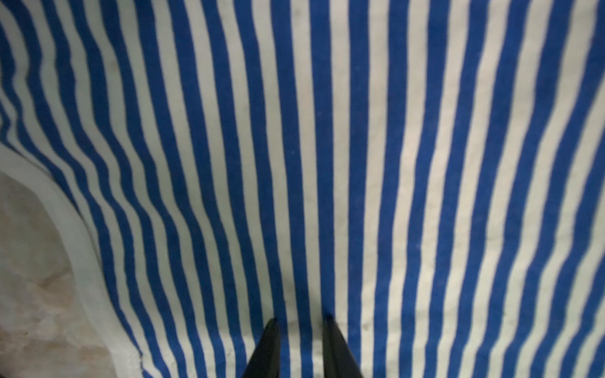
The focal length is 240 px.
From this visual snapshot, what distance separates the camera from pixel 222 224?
0.091m

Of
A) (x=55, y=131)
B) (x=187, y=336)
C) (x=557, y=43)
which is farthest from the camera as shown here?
(x=187, y=336)

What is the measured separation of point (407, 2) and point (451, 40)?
16 millimetres

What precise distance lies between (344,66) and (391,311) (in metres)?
0.084

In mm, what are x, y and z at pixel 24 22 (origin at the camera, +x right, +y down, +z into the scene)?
(-88, -50, 76)

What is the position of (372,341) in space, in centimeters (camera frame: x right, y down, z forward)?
(2.9, 5.8, 9.9)

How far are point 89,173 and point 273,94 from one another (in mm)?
76

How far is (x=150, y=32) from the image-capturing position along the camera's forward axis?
7.4 centimetres

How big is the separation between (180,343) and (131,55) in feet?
0.367

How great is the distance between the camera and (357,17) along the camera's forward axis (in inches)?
2.65

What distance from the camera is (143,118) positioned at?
0.268 feet

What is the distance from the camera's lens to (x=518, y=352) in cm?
9.4

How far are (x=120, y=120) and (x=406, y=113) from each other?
0.310 ft

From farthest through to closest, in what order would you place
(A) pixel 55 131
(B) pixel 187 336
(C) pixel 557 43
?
1. (B) pixel 187 336
2. (A) pixel 55 131
3. (C) pixel 557 43

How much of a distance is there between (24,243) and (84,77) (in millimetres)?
78

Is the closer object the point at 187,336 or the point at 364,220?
the point at 364,220

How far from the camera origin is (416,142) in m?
0.076

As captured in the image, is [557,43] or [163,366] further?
[163,366]

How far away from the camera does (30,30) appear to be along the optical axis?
0.076m

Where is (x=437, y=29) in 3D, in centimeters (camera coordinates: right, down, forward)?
(3.7, -4.1, 6.6)

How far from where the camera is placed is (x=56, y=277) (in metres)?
0.107

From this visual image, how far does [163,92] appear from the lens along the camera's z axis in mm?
78

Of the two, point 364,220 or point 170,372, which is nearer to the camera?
point 364,220
